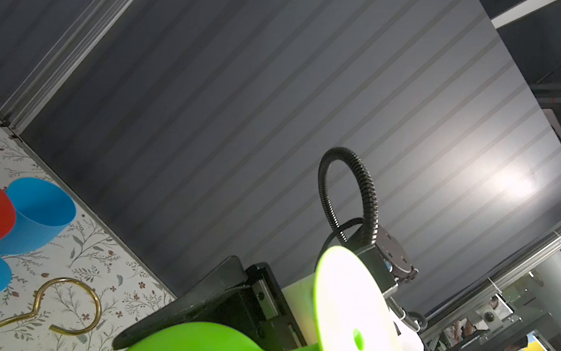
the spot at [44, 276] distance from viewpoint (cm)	61.8
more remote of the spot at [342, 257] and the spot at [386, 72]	spot at [386, 72]
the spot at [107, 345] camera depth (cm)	61.1
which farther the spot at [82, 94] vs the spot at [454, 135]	spot at [82, 94]
